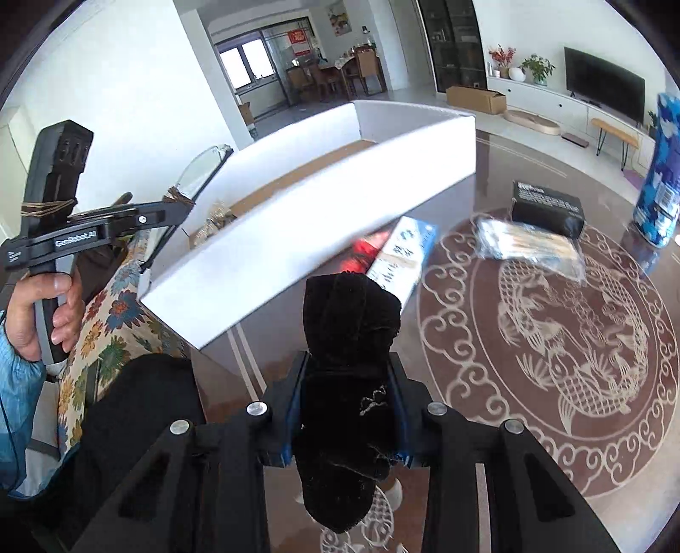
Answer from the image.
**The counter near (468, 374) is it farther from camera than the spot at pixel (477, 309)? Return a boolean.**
False

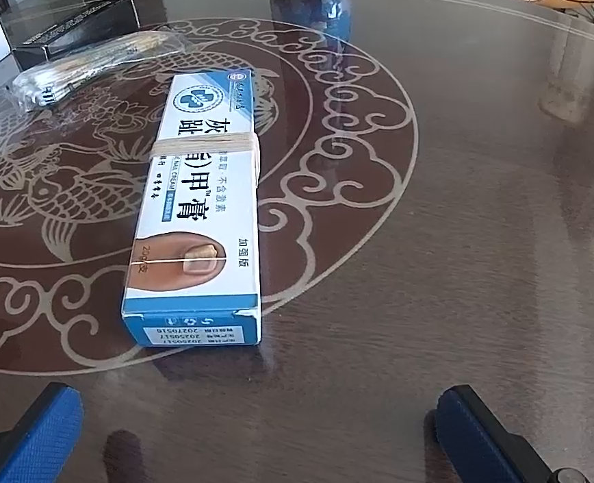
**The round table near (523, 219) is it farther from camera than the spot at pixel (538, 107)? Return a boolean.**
False

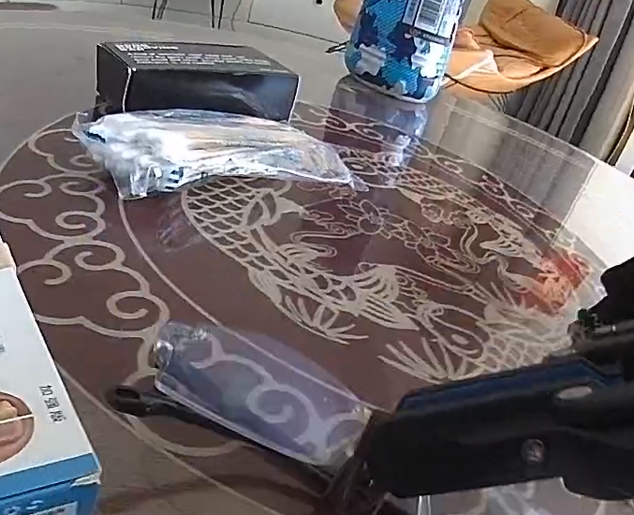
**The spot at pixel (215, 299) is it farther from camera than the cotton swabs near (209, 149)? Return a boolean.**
False

